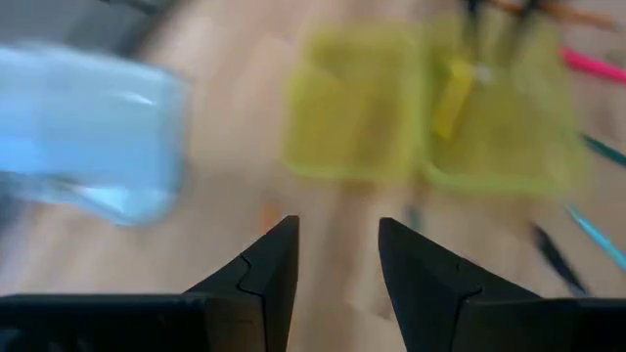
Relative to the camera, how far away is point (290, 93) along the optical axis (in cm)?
38.2

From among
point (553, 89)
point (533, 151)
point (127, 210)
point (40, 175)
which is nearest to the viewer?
point (40, 175)

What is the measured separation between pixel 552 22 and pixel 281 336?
0.537 meters

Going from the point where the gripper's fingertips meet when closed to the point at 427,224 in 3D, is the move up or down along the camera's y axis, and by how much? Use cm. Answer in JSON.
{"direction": "down", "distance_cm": 2.5}

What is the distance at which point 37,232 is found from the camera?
31.6cm

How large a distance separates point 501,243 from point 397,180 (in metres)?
0.113

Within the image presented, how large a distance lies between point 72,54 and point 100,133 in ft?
0.206

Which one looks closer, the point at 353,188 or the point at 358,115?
the point at 353,188

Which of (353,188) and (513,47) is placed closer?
(353,188)

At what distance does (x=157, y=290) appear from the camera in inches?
11.38

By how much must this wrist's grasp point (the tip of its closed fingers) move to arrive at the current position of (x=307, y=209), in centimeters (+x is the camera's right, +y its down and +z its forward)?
(-1.8, 1.2, 20.9)

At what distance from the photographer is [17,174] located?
0.695 feet

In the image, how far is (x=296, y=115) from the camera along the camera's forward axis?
1.209 feet

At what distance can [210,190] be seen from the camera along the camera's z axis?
13.04 inches

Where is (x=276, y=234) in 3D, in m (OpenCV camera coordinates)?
(-0.011, 0.015, 0.088)

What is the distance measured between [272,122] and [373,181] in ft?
0.438

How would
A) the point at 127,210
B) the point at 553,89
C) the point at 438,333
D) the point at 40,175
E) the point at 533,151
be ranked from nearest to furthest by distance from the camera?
the point at 438,333 < the point at 40,175 < the point at 127,210 < the point at 533,151 < the point at 553,89

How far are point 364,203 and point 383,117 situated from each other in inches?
4.27

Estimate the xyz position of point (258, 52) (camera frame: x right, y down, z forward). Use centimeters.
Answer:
(-7.4, -16.6, 41.3)

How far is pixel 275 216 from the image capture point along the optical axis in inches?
12.46

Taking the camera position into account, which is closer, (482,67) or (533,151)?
(533,151)

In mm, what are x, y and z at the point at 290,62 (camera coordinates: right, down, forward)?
(-31, -149, 404)

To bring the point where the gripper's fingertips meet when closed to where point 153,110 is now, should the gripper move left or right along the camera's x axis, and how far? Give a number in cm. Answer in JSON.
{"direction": "left", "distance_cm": 12.5}

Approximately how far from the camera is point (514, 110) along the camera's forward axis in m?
0.362

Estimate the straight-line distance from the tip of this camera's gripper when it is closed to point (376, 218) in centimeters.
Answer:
21.0

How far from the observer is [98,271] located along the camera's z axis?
0.976 ft

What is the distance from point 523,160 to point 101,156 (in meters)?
0.390
